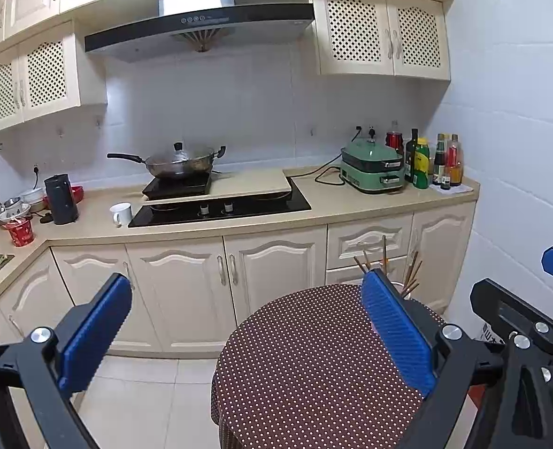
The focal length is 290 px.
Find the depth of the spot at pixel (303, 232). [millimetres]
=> Close to 1109 mm.
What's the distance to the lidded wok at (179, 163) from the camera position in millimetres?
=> It's about 1140 mm away.
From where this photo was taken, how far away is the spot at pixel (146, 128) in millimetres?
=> Maybe 1384 mm.
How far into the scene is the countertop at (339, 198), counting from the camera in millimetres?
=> It's roughly 1235 mm from the lens.
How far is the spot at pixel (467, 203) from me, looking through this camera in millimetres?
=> Roughly 1185 mm from the viewpoint.
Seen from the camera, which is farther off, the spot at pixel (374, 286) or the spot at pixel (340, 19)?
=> The spot at pixel (340, 19) is further.
